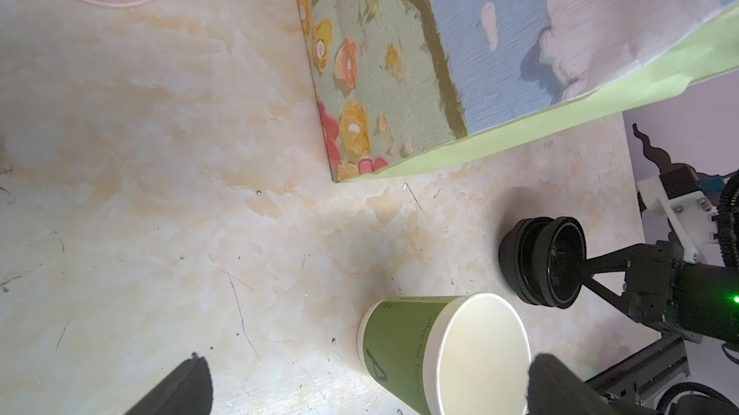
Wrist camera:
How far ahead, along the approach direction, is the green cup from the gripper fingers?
roughly 8.4 cm

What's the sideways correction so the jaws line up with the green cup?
right by 4.8 cm

